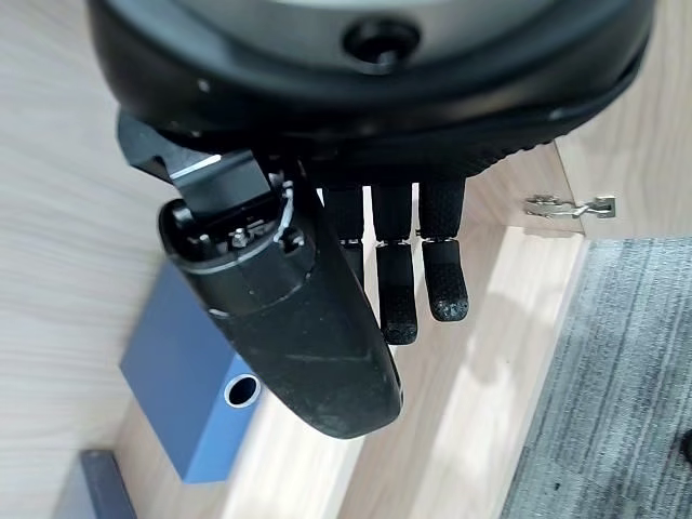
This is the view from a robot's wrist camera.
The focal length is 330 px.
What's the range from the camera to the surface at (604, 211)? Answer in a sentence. I'd estimate 38.3cm.
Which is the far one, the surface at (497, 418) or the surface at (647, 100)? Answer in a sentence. That's the surface at (497, 418).
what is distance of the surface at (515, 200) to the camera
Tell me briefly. 42.4cm, roughly.
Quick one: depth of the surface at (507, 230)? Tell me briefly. Estimated at 50.6cm.
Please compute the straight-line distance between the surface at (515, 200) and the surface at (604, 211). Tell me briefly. roughly 9.6cm
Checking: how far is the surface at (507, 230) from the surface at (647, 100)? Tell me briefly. Straight line: 28.4cm.
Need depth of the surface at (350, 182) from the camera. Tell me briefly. Somewhere near 9.4cm.
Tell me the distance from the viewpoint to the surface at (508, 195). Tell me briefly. 41.7cm or so.
